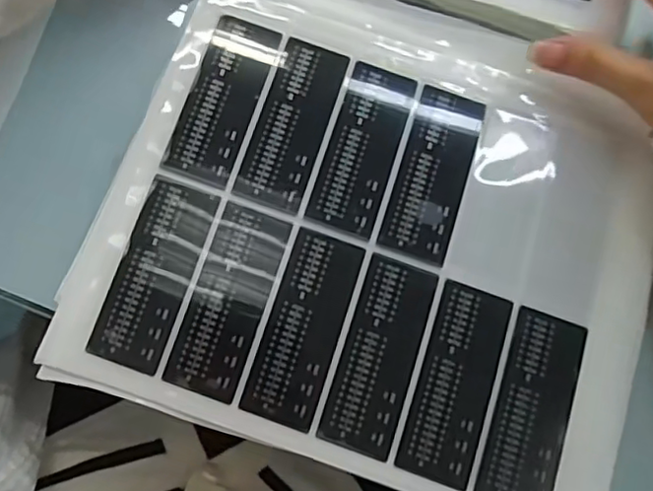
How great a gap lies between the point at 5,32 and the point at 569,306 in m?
0.324

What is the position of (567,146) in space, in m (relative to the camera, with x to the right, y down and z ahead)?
(0.125, -0.054, 0.341)

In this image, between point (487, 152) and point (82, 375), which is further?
point (487, 152)

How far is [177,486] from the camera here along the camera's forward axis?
356 millimetres

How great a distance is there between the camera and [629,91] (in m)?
0.313

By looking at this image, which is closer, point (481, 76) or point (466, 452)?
point (466, 452)

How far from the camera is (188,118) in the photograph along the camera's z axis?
0.308 m

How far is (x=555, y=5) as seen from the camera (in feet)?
1.130

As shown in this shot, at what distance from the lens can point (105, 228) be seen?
0.292 metres

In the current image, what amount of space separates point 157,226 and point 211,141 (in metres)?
0.052

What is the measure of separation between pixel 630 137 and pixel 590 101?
0.091 feet

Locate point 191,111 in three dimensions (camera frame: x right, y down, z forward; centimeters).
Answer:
(-7.1, -7.0, 30.9)

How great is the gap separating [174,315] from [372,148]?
13.3 cm

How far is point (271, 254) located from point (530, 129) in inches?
6.07

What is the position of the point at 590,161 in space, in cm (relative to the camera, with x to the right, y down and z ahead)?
(13.7, -4.6, 34.2)

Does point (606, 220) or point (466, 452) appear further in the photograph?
point (606, 220)

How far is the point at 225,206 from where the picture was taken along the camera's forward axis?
305 millimetres

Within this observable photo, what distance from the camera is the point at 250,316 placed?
300 mm

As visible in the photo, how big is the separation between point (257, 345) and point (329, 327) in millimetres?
36

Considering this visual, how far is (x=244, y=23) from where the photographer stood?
325mm

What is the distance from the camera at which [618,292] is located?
0.333m
